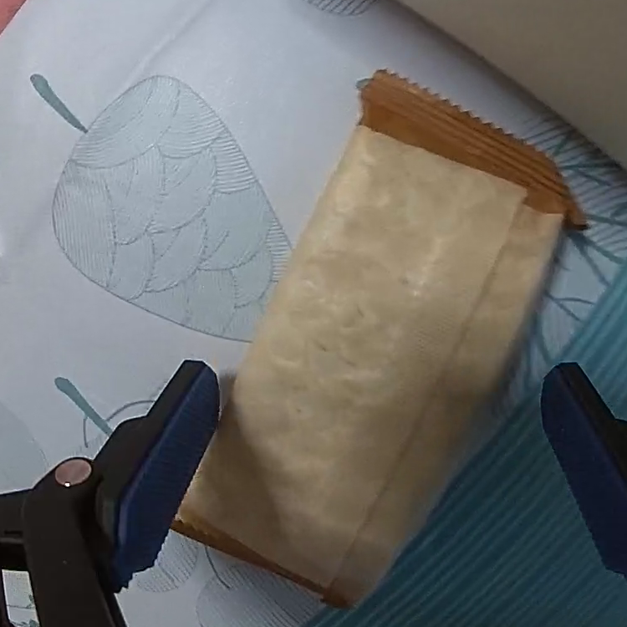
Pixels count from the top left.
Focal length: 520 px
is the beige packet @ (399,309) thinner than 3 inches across yep
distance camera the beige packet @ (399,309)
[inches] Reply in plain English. That's 4.4 inches.
